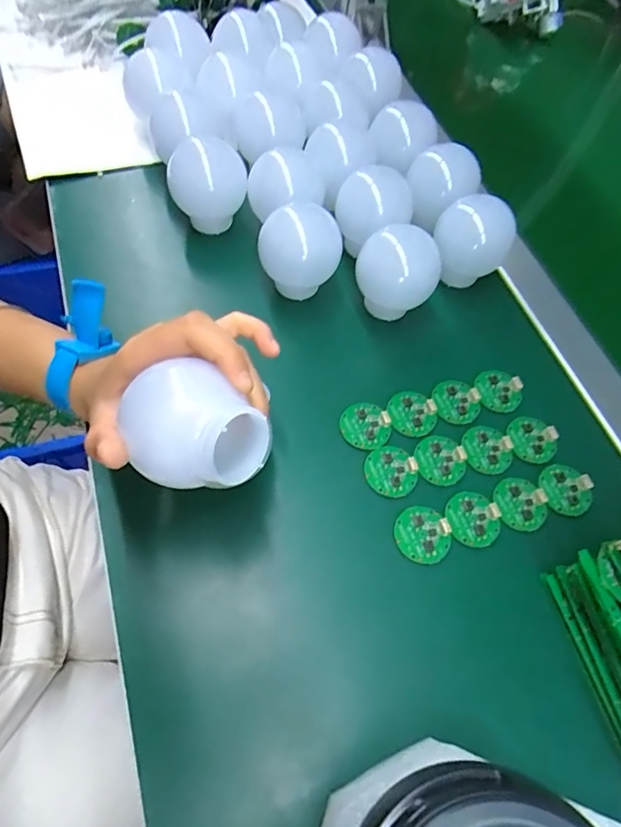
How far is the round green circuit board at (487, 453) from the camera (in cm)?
33.9
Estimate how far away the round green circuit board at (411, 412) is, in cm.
34.7
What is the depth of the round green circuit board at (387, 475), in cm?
32.6
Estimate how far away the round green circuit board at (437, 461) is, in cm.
33.3
